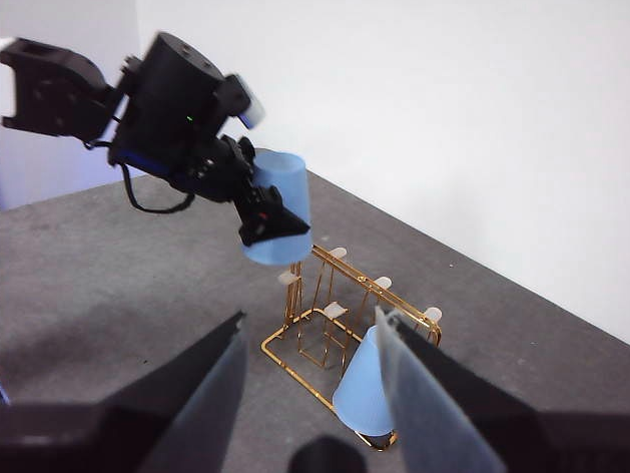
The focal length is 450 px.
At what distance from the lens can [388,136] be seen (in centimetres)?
94.3

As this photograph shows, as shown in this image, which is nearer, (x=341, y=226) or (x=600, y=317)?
(x=600, y=317)

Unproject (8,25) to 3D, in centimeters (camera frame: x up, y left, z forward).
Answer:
(51.5, 74.7, 110.4)

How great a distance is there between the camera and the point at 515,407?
82 millimetres

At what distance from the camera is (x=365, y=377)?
498 mm

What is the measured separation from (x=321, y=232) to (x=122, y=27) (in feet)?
2.94

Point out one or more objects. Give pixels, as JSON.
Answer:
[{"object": "gold wire cup rack", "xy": [313, 328]}]

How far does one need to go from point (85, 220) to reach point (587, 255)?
0.90 metres

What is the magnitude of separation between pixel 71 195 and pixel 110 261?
0.24 metres

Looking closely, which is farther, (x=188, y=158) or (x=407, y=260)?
(x=407, y=260)

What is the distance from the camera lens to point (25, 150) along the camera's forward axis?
136.3 centimetres

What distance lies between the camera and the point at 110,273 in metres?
0.75

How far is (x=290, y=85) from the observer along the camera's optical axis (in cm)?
107.2

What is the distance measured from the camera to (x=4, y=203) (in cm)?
147.1

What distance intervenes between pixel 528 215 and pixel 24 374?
811 mm

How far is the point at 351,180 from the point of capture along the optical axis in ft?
3.49

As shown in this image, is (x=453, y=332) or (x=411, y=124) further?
(x=411, y=124)

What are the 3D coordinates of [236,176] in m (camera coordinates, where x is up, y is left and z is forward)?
(0.056, 0.073, 0.423)
